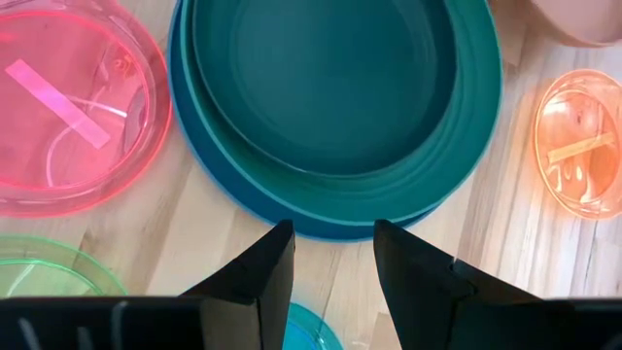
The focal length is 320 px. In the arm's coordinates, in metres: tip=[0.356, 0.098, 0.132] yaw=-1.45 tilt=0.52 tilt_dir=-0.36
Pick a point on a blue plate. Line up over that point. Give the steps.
Blue plate: at (259, 204)
Going straight down, the gripper lands at: (275, 217)
Offset right in the image ≈ -0.015 m
Offset up in the image ≈ 0.010 m
Image right, in the arm's axes = (cos(yaw), sin(yaw)) = (cos(-1.45), sin(-1.45)) = (0.121, -0.993)
Image up, in the arm's axes = (-sin(yaw), cos(yaw)) = (0.993, 0.121)
Move = offset right * image right + offset up * image up = -0.015 * (0.121, -0.993) + 0.010 * (0.993, 0.121) = (0.008, 0.016) m
Goal = tip + move = (0.356, 0.098) + (0.008, 0.016) = (0.364, 0.114) m
Length of the move = sqrt(0.008^2 + 0.016^2) = 0.018 m
Lined up already (within 0.02 m)? 0.018 < 0.02, so yes
